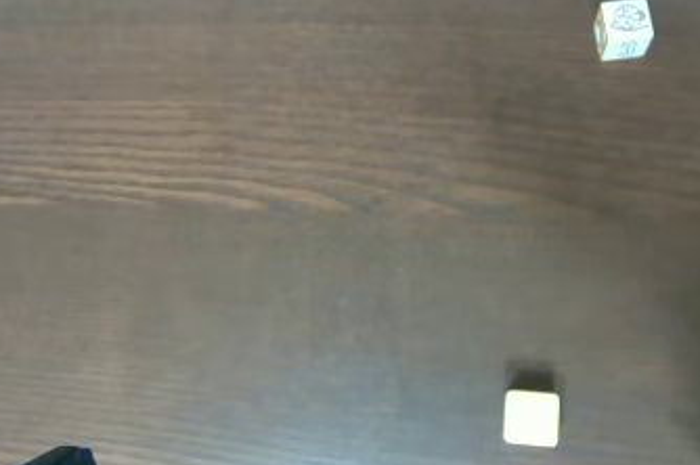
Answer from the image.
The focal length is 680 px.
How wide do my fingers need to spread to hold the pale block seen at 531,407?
approx. 3 cm
